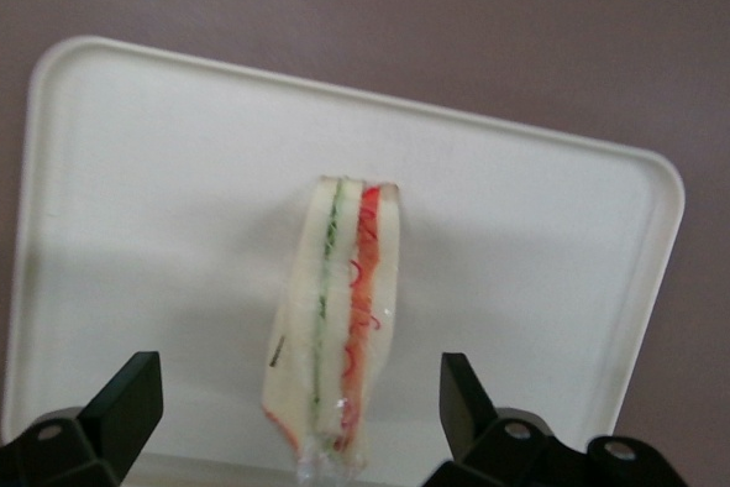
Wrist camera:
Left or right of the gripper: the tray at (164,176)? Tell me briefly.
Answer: My answer: left.
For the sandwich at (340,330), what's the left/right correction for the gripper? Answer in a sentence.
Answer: I'd say 1.2 cm right.
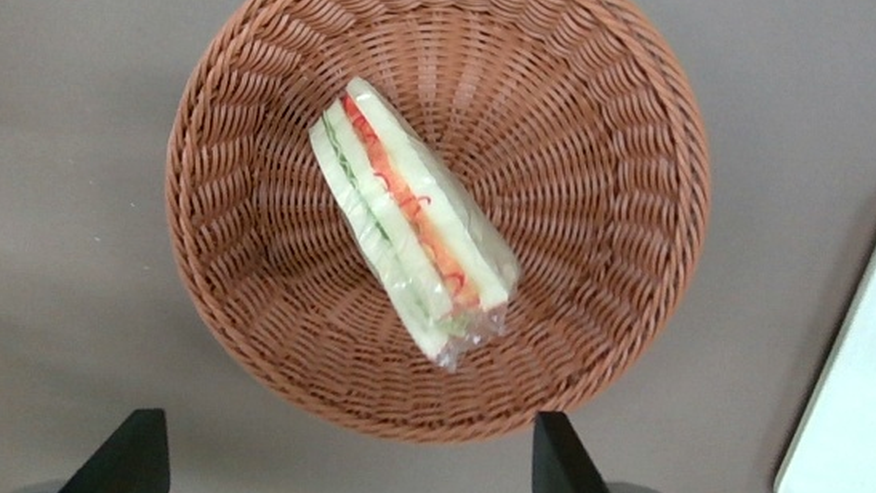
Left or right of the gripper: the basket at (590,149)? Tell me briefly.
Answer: My answer: right.
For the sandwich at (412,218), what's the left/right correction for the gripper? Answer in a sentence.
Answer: I'd say 1.8 cm right.
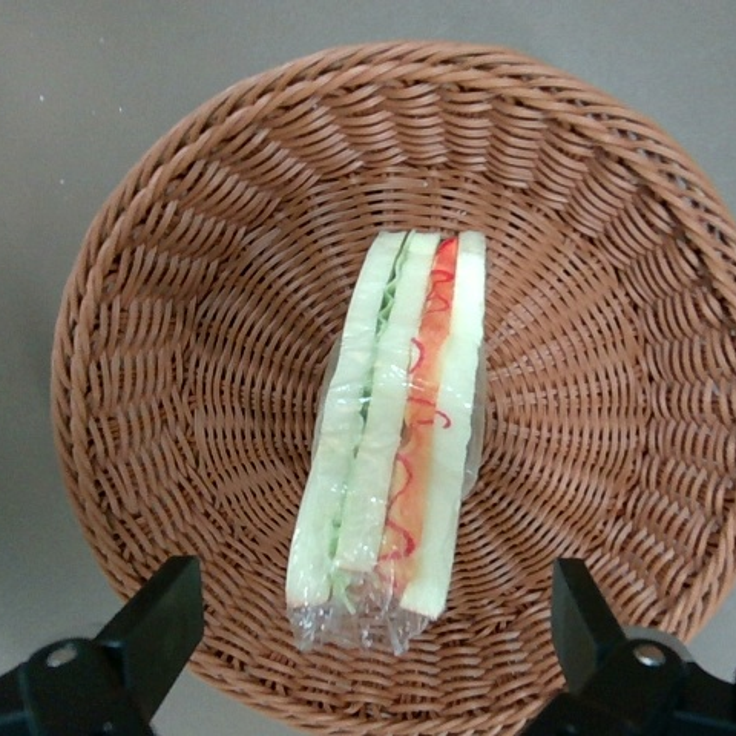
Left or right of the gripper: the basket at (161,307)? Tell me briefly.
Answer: My answer: left.
